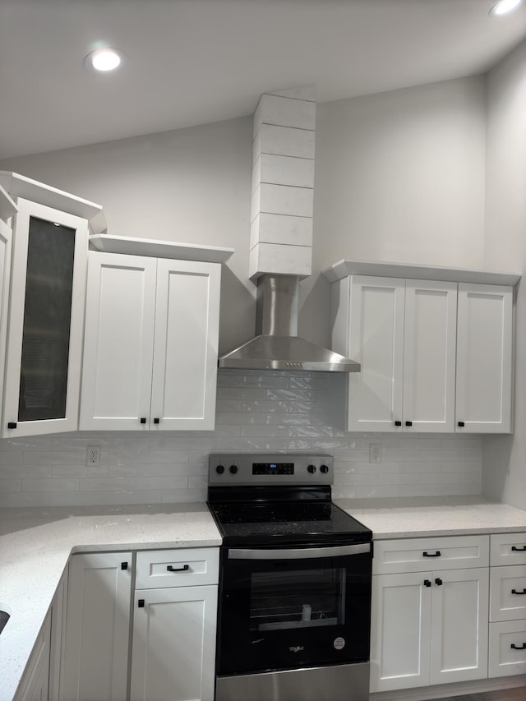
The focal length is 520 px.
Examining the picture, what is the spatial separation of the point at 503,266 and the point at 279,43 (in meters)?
1.89

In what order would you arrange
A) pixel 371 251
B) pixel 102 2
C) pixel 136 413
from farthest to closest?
pixel 371 251 > pixel 136 413 > pixel 102 2

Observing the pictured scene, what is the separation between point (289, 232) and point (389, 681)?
239 centimetres

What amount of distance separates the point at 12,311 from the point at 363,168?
2250 millimetres

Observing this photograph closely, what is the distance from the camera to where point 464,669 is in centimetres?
269

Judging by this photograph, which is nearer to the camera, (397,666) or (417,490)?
(397,666)

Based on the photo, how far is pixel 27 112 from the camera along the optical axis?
236 cm

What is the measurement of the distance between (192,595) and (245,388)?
1.13 meters

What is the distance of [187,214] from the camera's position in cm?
298

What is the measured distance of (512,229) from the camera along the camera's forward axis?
319cm

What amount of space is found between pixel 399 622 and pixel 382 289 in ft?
5.73

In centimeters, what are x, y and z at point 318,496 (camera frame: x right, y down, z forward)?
(32, 85, 302)

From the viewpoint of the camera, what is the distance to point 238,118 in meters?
3.08

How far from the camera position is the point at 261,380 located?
3.04 meters

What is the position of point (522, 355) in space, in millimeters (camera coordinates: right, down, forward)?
(1546, 29, 3084)

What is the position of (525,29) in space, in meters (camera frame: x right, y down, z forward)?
(1.50, -1.83, 2.95)

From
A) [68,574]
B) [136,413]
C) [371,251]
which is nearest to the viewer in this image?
[68,574]

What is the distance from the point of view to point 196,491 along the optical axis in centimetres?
294

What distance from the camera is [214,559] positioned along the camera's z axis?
235 centimetres

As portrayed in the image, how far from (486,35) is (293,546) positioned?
9.72 ft

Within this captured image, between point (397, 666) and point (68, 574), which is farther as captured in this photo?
point (397, 666)

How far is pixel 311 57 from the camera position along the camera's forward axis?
2656mm

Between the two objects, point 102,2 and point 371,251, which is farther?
point 371,251
